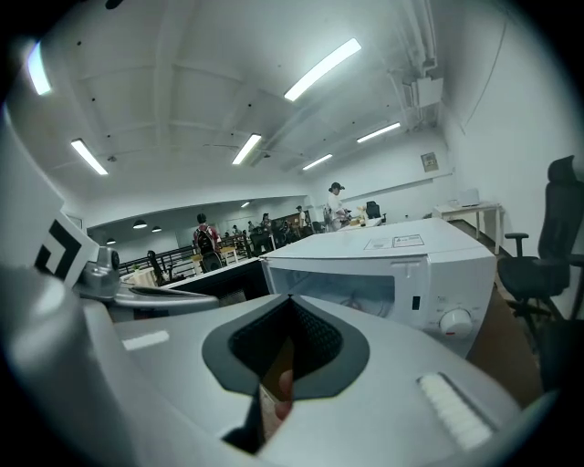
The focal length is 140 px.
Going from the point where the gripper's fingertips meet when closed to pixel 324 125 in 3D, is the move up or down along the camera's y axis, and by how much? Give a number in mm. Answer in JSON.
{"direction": "up", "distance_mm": 2955}

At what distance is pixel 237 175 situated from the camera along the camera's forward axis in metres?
4.453

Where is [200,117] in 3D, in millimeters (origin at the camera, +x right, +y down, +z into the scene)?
(-1966, -2405, 2139)

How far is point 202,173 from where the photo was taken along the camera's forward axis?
3712mm

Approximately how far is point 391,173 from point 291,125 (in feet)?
11.668

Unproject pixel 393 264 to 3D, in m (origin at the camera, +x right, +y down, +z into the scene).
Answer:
(0.140, 0.048, 0.162)

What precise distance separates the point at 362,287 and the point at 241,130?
4039mm

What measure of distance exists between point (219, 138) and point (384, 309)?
14.253 ft

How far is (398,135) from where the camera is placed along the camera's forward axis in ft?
11.036

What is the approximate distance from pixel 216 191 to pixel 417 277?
4812mm

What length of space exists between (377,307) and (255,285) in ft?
1.108

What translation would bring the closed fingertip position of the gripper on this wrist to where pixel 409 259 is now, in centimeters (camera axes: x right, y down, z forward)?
(16.1, -1.3, 4.1)

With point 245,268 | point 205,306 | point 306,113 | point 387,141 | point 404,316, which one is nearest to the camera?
point 205,306

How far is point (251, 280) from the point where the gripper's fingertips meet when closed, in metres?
0.261

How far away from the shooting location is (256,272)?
34.4 centimetres

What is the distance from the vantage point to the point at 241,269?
12.57 inches

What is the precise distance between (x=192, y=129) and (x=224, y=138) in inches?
33.99

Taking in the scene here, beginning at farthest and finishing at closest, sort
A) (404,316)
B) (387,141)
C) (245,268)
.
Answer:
1. (387,141)
2. (245,268)
3. (404,316)

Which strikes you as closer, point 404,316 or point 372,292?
point 404,316

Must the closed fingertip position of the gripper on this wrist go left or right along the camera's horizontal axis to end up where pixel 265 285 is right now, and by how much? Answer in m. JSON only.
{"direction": "left", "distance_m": 0.066}

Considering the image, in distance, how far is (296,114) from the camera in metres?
2.693

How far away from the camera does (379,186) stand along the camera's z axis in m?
4.279

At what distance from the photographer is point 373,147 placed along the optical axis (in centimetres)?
402.4

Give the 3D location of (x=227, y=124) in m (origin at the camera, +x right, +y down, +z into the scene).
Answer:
(-1.522, -2.481, 2.629)

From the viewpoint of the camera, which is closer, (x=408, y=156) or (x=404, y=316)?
(x=404, y=316)

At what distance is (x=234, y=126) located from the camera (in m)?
2.754

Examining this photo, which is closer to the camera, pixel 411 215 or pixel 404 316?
pixel 404 316
